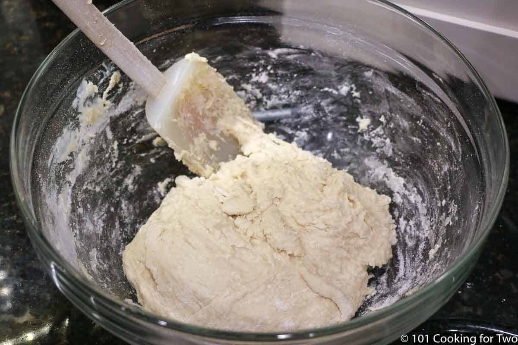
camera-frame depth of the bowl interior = 477 millimetres
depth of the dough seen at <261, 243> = 419 millimetres
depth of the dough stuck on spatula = 443 millimetres
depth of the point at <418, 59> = 436 millimetres
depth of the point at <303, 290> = 406 millimetres
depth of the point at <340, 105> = 472 millimetres
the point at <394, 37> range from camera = 439 millimetres
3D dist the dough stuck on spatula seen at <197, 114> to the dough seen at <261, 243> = 78 millimetres
